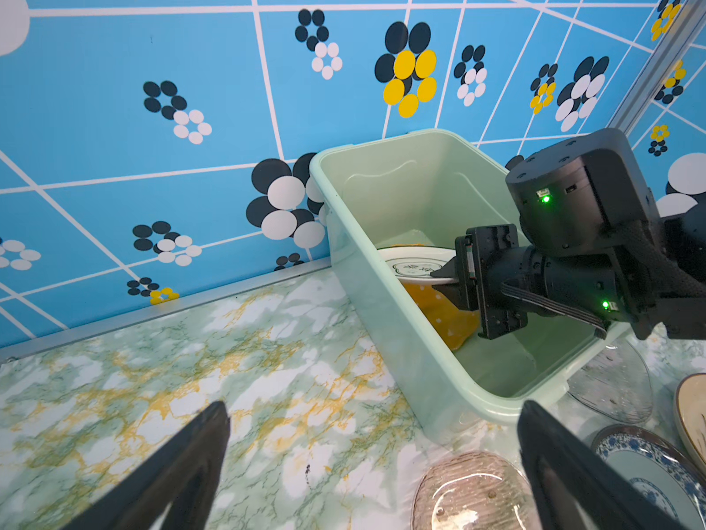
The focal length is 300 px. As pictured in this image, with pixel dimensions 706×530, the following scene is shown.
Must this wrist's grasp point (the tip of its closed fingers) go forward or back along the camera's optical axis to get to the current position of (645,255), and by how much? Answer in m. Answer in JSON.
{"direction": "forward", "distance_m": 0.072}

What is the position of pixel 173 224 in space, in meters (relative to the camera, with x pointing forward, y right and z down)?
(0.416, -0.242, -0.054)

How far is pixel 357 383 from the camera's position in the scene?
1.332 feet

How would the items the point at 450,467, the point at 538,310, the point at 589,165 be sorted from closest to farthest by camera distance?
the point at 589,165 < the point at 538,310 < the point at 450,467

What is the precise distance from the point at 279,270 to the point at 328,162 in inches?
8.96

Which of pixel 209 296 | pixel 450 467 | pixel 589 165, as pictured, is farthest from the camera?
pixel 209 296

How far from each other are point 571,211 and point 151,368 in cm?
48.9

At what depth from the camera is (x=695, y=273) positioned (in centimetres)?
16.6

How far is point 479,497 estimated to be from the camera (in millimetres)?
333

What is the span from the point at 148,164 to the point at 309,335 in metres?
0.286

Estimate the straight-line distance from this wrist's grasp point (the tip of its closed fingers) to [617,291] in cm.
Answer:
19.6

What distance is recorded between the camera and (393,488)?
338 millimetres

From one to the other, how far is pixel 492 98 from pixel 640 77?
39.1cm

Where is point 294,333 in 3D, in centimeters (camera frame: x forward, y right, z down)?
(44.7, -8.4, 9.2)

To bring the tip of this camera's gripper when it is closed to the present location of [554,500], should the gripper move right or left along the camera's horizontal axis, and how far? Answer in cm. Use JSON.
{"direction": "right", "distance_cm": 4.8}

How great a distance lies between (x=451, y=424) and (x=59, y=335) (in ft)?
1.737

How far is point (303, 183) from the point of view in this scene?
45.2 cm

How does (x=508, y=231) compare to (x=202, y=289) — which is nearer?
(x=508, y=231)

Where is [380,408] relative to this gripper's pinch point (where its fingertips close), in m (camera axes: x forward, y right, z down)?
(0.290, 0.032, 0.125)

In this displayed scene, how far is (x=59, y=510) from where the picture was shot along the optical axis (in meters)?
0.325

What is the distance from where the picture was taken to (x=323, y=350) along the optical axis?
0.434 metres

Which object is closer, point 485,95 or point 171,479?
point 171,479

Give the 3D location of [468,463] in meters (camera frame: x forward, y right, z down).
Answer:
(0.351, 0.136, 0.215)

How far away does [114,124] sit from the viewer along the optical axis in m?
0.316

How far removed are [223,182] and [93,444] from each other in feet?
1.023

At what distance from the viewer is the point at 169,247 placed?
1.434 feet

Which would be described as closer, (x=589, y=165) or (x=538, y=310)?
(x=589, y=165)
